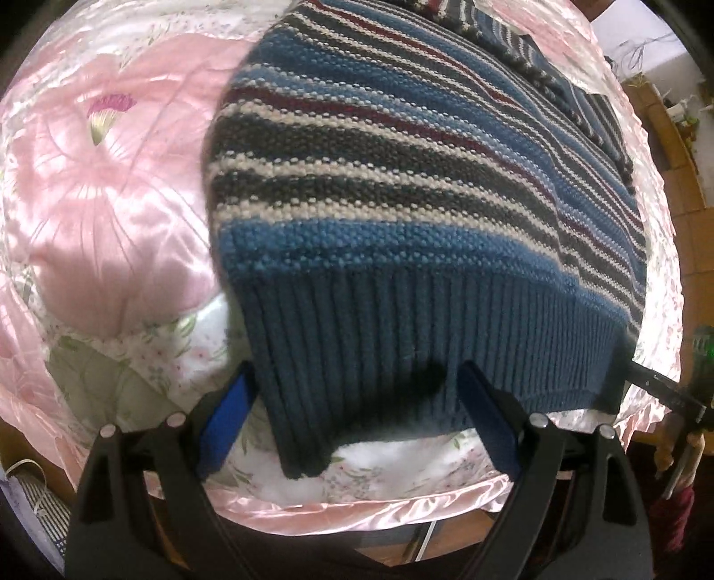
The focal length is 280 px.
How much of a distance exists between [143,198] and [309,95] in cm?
8.6

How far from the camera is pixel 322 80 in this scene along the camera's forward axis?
104mm

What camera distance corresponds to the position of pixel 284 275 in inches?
3.89

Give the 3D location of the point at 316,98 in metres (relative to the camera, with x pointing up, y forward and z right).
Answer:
(0.091, 0.103, -0.020)

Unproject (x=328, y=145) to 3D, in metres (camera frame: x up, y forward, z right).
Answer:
(0.063, 0.104, -0.013)

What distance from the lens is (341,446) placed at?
112 millimetres

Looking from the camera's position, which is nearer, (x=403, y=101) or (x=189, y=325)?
(x=189, y=325)

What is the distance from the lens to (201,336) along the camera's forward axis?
9.2 centimetres

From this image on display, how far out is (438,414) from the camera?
11.7 cm

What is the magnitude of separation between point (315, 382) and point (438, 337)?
0.057m

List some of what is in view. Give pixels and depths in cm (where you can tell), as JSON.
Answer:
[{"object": "knitted sweater", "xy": [402, 179], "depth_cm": 11.6}, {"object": "pink floral satin cover", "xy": [112, 179]}]

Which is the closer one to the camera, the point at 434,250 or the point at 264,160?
the point at 264,160

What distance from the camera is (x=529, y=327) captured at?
140 mm

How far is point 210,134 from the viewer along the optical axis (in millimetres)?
89

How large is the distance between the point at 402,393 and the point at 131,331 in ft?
0.386

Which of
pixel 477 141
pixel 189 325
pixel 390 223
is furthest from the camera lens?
pixel 477 141

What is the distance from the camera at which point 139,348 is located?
0.267 feet

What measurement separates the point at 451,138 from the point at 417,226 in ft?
0.209
